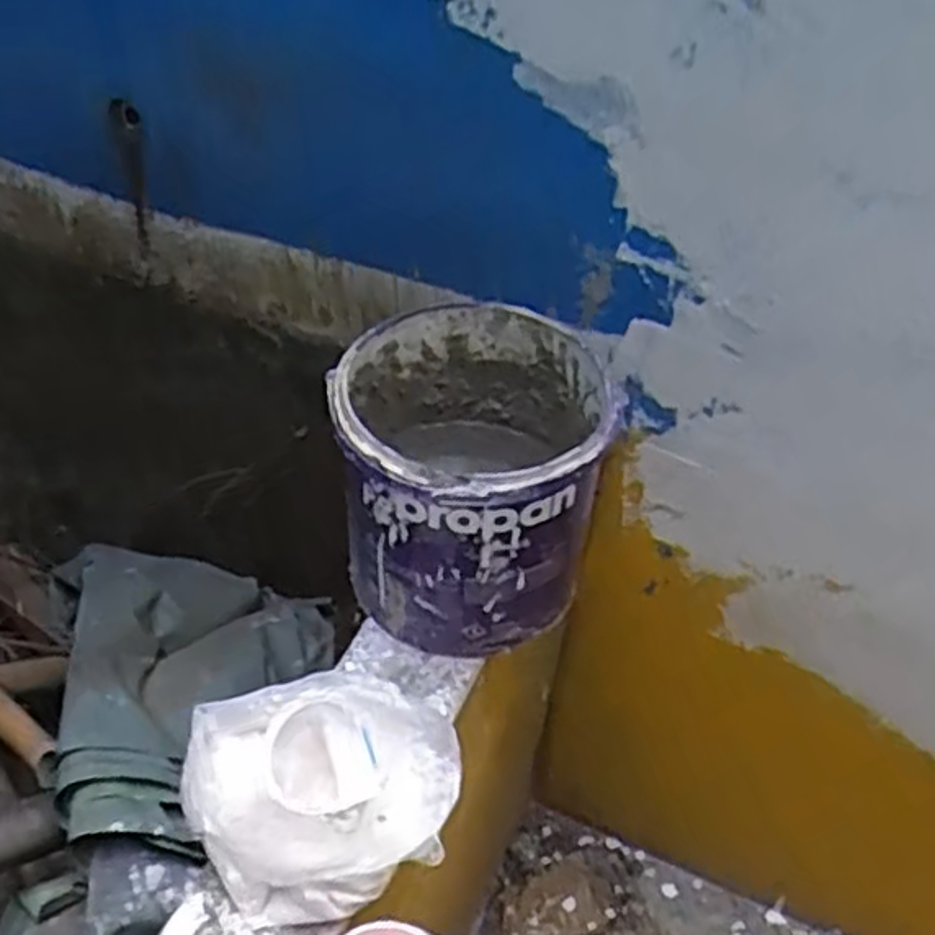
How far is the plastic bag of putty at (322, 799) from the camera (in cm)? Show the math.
Edges: (181, 796), (459, 796)
Physical size ≈ 16.8 cm
Size in pixels = 459 - 181 = 278 px
Focal length ≈ 980 px
Distance from the camera = focal length × physical size / size in pixels = 980 × 16.8 / 278 = 59.2 cm
